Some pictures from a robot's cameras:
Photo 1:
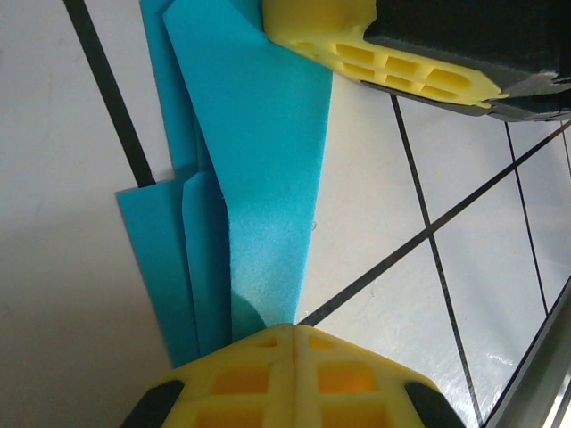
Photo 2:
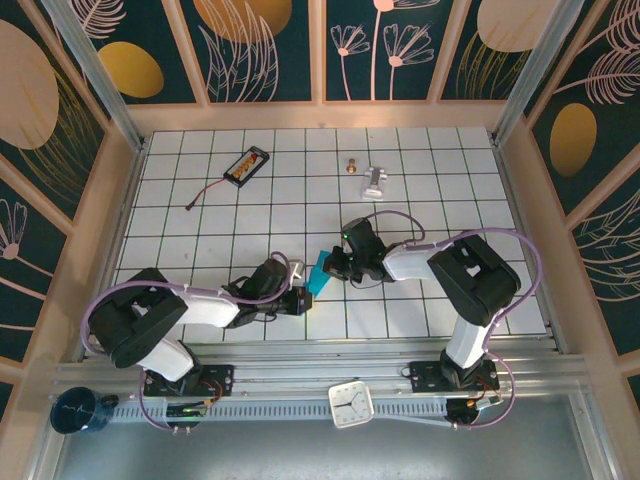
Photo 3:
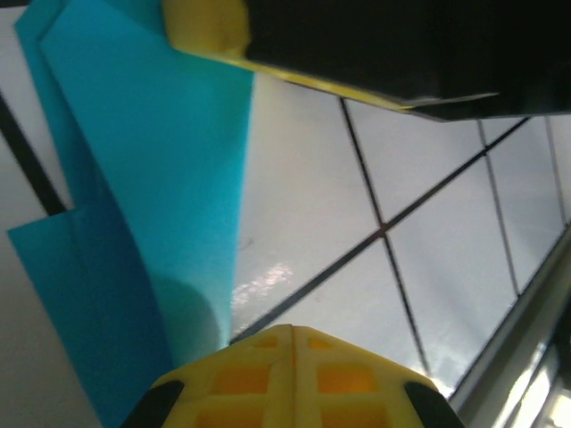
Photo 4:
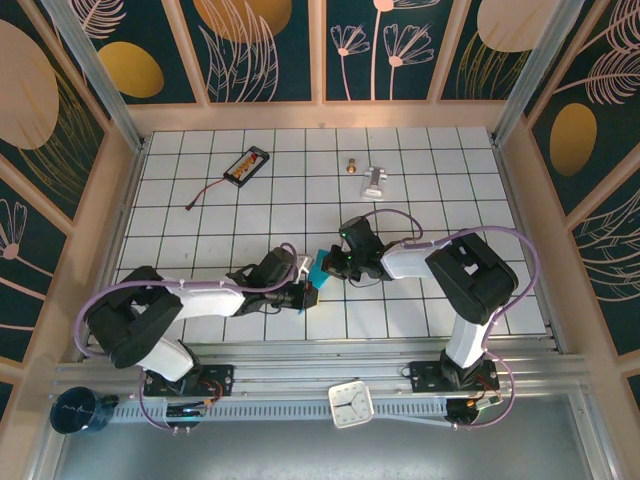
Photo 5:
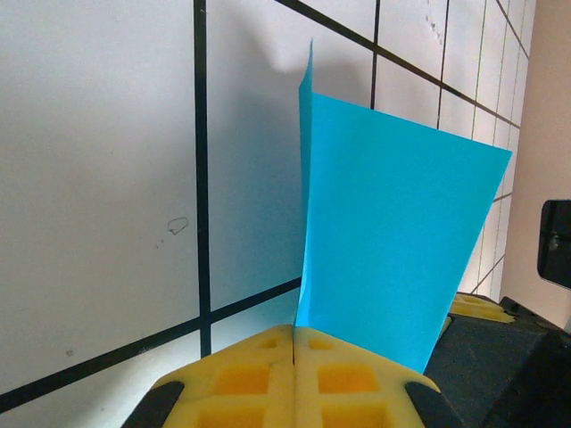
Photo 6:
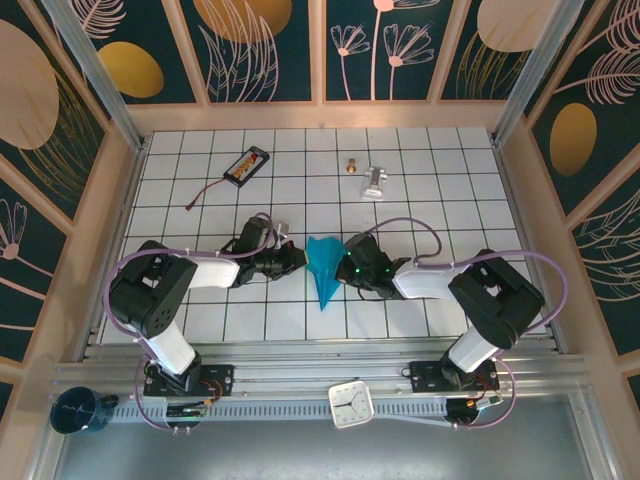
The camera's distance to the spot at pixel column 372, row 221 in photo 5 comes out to 0.105 meters.
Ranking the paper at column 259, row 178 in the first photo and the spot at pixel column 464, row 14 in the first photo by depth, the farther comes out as the paper at column 259, row 178 in the first photo.
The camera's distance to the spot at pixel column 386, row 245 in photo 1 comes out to 0.128 meters.
